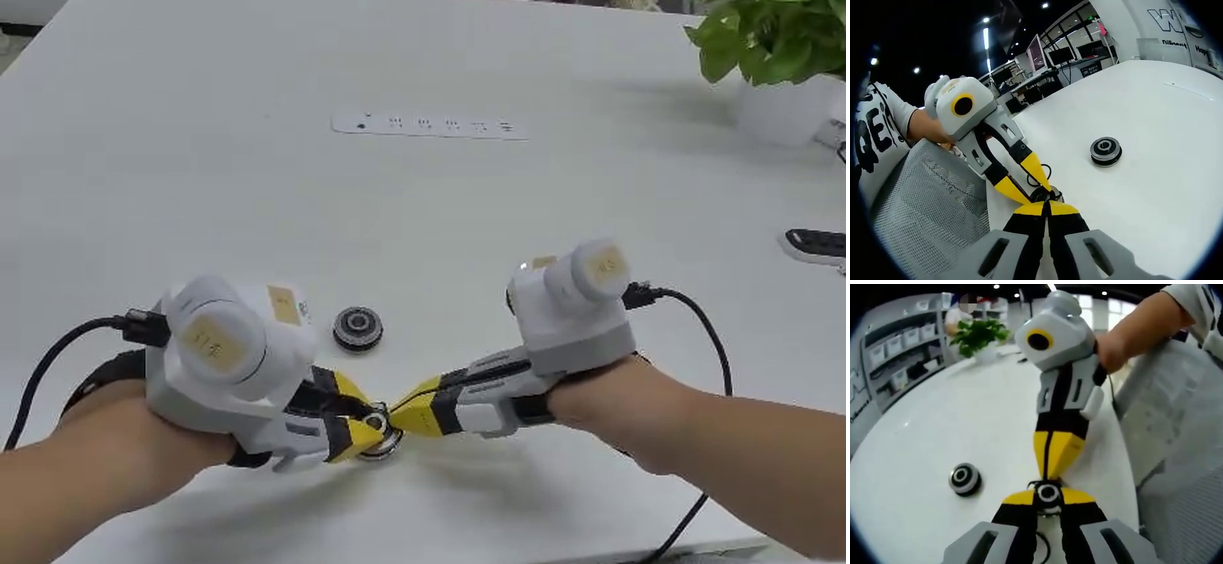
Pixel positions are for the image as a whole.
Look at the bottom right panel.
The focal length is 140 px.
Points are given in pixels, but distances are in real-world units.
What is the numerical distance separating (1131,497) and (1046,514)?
0.100 metres

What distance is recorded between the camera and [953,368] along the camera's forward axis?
34.79 inches

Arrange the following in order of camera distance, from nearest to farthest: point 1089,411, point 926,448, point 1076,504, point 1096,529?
point 1096,529 < point 1076,504 < point 1089,411 < point 926,448

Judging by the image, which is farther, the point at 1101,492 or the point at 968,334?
the point at 968,334

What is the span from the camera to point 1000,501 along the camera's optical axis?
13.3 cm

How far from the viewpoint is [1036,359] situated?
0.146m

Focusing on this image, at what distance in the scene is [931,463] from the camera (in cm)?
17.7

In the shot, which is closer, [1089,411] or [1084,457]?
[1089,411]

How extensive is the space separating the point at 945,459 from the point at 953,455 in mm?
15

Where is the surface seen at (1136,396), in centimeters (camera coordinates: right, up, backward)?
(20.0, 5.6, -22.2)

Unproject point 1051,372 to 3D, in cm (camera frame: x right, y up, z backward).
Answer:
(1.8, 6.5, -16.5)

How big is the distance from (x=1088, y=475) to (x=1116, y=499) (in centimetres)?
4.6

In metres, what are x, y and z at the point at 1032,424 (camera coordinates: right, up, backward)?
(-0.007, -0.001, -0.234)

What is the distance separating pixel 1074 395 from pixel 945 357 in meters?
2.667

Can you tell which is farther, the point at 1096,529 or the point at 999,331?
the point at 999,331

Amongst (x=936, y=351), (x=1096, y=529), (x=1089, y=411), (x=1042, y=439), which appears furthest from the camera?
(x=936, y=351)

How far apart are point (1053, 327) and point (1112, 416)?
0.645 feet

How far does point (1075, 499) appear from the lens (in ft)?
0.264

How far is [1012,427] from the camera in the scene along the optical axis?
231mm

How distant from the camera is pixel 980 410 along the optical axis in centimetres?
28.8

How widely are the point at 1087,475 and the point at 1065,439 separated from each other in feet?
0.226

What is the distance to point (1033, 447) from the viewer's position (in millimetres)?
192

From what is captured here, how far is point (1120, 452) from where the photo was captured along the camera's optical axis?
16.6 centimetres
